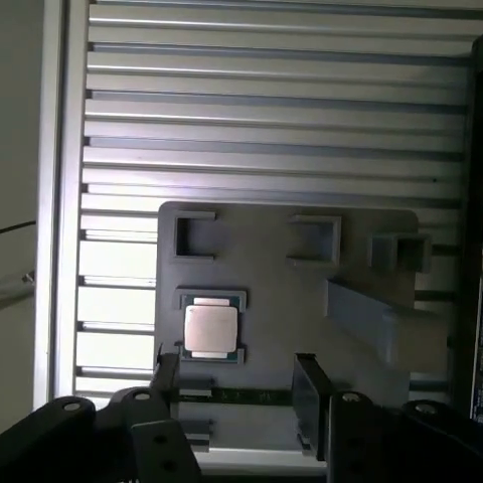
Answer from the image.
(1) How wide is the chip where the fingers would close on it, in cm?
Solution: 4.3 cm
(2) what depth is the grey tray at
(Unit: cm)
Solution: 33.3 cm
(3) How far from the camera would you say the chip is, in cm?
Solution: 31.9 cm
